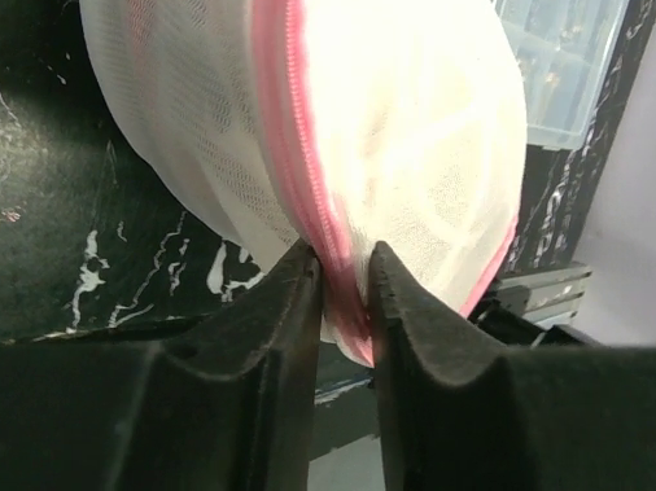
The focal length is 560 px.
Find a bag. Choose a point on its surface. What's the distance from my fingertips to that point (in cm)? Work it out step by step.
Where the fingertips would meet: pixel (342, 252), depth ≈ 14.9 cm
Bag: pixel (302, 57), depth ≈ 11.8 cm
Ahead = object depth − fingertip depth = 11.8 − 14.9 = -3.1 cm
Right of the fingertips ≈ -0.8 cm
Down from the fingertips ≈ -4.5 cm
Straight-line distance = √(ahead² + right² + down²) = √((-3.1)² + (-0.8)² + (-4.5)²) = 5.5 cm
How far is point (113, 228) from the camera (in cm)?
22.7
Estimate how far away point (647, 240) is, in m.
0.673
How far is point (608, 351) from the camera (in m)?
0.034
